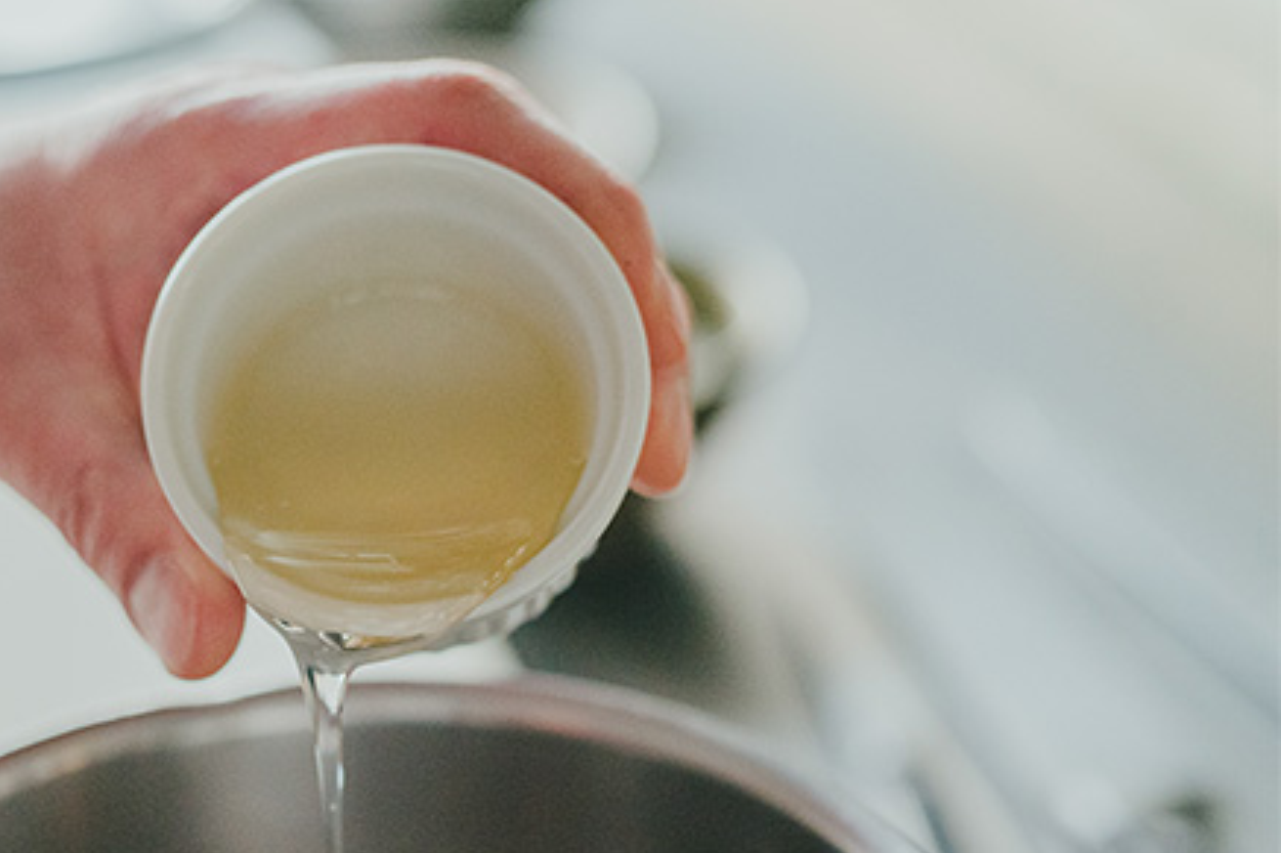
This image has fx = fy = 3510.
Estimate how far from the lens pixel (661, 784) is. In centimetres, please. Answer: Roughly 51.8 cm
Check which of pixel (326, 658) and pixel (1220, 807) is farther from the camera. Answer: Pixel (1220, 807)
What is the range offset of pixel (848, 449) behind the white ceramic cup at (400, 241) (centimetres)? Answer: Roughly 27.3 cm
